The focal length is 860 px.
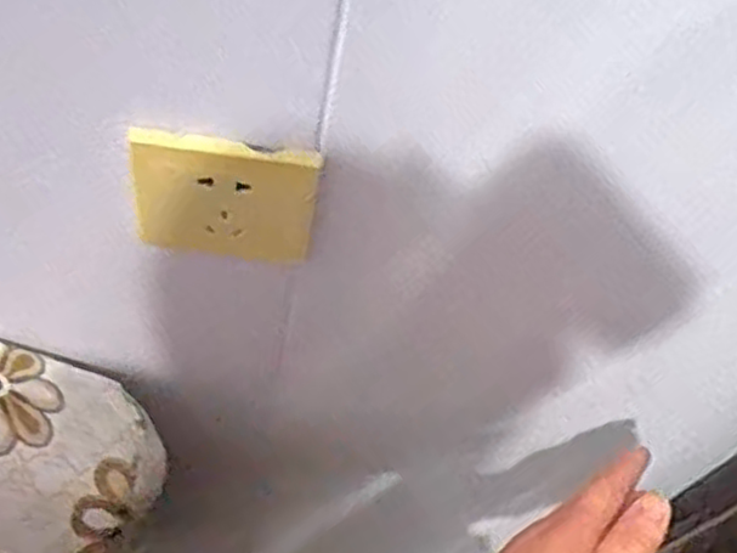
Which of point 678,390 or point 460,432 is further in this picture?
point 460,432

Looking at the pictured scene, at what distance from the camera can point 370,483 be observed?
69.2cm

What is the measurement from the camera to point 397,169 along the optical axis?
0.374 m

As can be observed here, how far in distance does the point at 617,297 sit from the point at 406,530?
0.329 metres

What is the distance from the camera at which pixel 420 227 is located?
41.7cm

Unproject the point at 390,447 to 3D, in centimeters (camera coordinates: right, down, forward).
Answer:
(1.6, 13.0, 65.9)

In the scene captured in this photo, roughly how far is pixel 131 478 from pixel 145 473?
10 mm

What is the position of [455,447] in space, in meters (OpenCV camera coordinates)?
(0.064, 0.127, 0.649)

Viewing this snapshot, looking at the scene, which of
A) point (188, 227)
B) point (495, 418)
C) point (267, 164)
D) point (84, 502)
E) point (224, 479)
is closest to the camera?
point (267, 164)

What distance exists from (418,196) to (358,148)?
44 mm

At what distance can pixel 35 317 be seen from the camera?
54.5 centimetres

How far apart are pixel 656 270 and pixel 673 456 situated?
0.221m

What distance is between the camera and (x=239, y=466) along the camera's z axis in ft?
2.226

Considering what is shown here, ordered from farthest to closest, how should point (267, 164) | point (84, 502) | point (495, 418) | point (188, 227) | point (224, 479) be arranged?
1. point (224, 479)
2. point (495, 418)
3. point (84, 502)
4. point (188, 227)
5. point (267, 164)

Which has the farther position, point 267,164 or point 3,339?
point 3,339

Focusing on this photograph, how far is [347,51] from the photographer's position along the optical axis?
31.7 centimetres

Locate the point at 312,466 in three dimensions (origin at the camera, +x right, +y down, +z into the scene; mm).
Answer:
(-45, 149, 677)

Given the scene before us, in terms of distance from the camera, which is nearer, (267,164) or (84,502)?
(267,164)

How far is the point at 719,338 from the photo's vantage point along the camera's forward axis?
493 millimetres

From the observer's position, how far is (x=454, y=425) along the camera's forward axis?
0.625 meters

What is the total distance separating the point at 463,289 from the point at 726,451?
258 millimetres

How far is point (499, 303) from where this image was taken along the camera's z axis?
48.7 cm

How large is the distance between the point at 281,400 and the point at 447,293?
19.6cm
